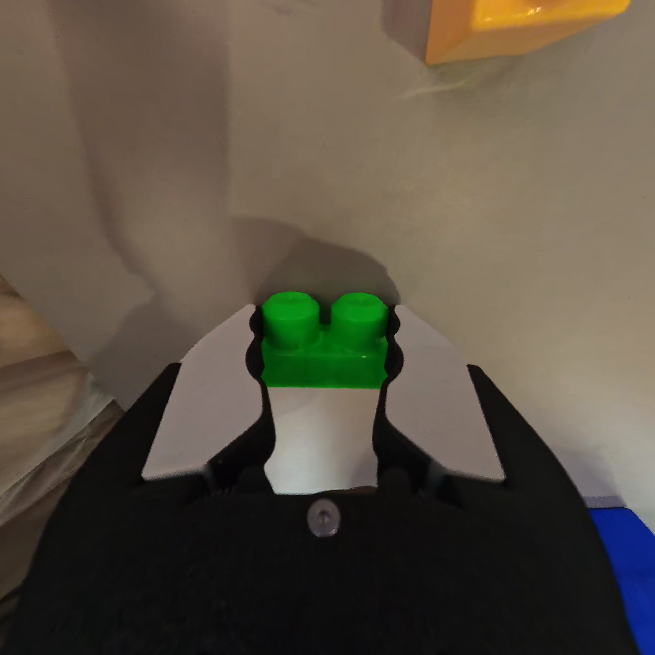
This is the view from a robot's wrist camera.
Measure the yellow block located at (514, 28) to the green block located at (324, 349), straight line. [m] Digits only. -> 0.108
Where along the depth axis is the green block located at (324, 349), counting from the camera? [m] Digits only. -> 0.124
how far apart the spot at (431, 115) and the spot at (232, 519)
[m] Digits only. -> 0.131
